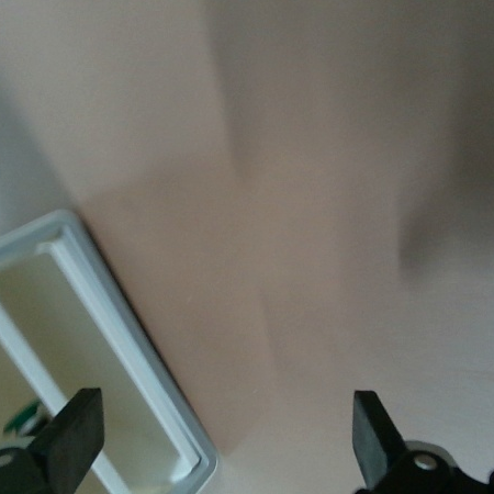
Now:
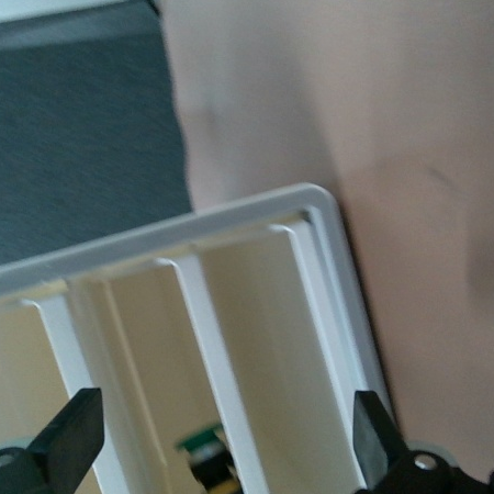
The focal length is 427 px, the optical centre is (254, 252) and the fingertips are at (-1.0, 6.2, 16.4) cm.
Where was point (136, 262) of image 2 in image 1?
out of view
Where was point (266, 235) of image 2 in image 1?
[36, 253]
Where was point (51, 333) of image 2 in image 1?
out of view
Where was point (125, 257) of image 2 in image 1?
out of view
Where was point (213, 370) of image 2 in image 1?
[26, 365]
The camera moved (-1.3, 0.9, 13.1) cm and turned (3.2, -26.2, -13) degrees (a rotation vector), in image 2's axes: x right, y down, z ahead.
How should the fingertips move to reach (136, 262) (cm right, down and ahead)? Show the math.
Match in image 1: out of view, so can't triangulate
Depth ≈ 20.9 cm
Right of the camera = (x − centre x) × depth ÷ focal length = (136 − 254) × 20.9 ÷ 427 = -5.8 cm
Down from the camera = (y − centre y) × depth ÷ focal length = (262 − 252) × 20.9 ÷ 427 = 0.5 cm
Offset = (right, down, depth) − fingertips = (-5.8, 0.5, 20.9) − (-1.0, 6.2, 16.4) = (-4.8, -5.7, 4.5) cm
Between the fingers? no
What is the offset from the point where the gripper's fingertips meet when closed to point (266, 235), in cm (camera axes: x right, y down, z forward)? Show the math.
Match in image 1: (36, 253)
Lens distortion: small, but the parallax is too slight for a reliable depth
Depth ≈ 23.9 cm
Right of the camera = (x − centre x) × depth ÷ focal length = (266 − 254) × 23.9 ÷ 427 = 0.7 cm
Down from the camera = (y − centre y) × depth ÷ focal length = (235 − 252) × 23.9 ÷ 427 = -1.0 cm
Offset = (right, down, depth) − fingertips = (0.7, -1.0, 23.9) − (-1.0, 6.2, 16.4) = (1.7, -7.2, 7.5) cm
Between the fingers? no
